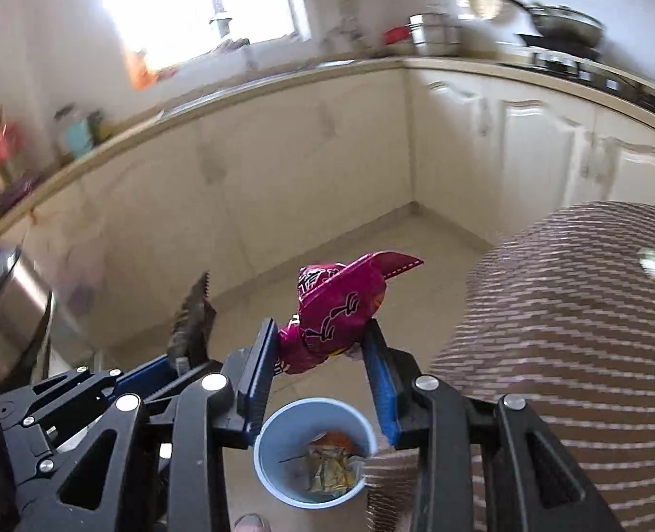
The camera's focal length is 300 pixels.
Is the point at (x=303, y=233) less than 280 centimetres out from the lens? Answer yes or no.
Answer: Yes
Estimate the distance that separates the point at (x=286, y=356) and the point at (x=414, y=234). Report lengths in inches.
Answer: 53.2 inches
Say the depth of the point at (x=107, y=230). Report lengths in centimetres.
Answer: 79.8 centimetres
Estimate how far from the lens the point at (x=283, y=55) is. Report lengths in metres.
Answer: 1.276 metres
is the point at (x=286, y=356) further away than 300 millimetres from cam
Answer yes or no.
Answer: No
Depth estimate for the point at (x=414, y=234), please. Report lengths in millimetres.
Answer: 1389 millimetres
